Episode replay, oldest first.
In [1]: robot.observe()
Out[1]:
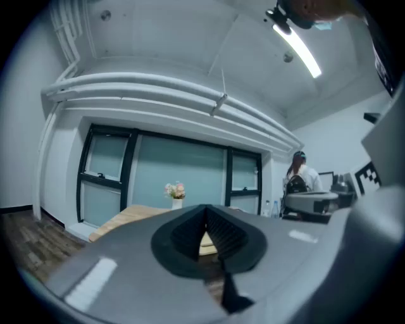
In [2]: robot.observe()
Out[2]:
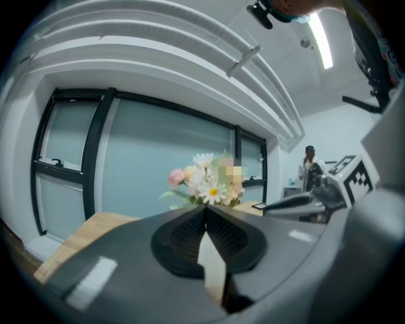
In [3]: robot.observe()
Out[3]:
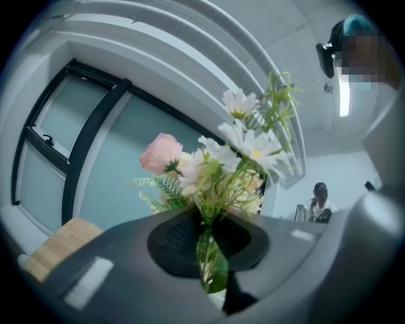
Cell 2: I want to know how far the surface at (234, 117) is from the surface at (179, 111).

~2.3 feet.

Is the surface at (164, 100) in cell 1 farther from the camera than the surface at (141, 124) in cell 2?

Yes.

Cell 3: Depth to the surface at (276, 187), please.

~5.1 feet.

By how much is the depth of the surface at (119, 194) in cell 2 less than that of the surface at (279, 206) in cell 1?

3.6 feet.

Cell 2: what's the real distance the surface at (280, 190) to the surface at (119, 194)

~8.1 feet.

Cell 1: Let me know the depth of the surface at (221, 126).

~5.1 feet.

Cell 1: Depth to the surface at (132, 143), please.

~4.1 feet.

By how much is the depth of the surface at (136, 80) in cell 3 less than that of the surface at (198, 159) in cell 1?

3.5 feet.

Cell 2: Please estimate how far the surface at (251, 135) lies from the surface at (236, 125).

~1.3 feet.

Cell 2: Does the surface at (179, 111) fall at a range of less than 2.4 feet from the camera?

No.

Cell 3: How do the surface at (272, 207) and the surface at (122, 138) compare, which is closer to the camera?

The surface at (122, 138).

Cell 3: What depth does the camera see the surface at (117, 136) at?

~2.1 feet.

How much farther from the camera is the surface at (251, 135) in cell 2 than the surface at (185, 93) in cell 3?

3.0 feet.

